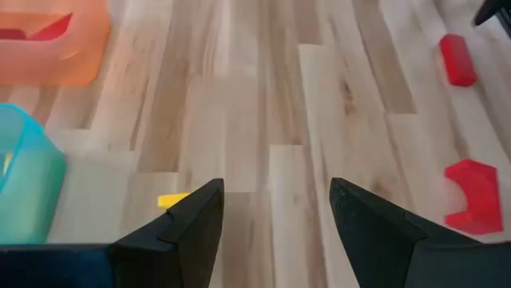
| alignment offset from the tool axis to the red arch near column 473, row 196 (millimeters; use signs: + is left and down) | -194, 72 |
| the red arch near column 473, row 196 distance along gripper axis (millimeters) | 116 |
